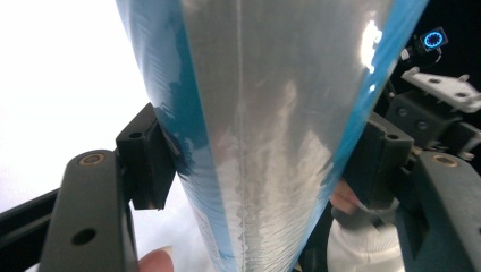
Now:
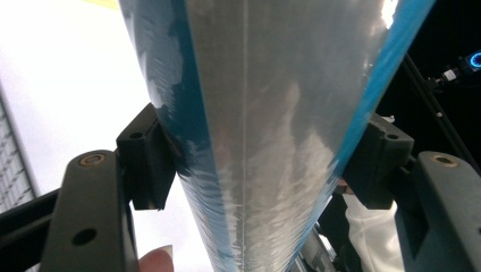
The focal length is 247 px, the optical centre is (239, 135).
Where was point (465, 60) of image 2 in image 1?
[420, 39]
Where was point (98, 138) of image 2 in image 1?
out of view
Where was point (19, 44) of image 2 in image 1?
out of view
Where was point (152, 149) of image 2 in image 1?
on the gripper
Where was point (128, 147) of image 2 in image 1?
on the gripper
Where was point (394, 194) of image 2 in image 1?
on the gripper
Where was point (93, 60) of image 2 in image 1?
out of view
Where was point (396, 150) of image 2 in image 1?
on the gripper
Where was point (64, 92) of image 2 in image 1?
out of view
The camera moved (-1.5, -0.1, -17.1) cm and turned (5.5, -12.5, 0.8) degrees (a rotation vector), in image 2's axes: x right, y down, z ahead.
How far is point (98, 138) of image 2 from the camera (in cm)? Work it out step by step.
Match in image 1: out of view, so can't triangulate
Estimated depth ≈ 27.4 cm
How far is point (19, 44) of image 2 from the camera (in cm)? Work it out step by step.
Match in image 1: out of view, so can't triangulate
Estimated depth ≈ 25.6 cm
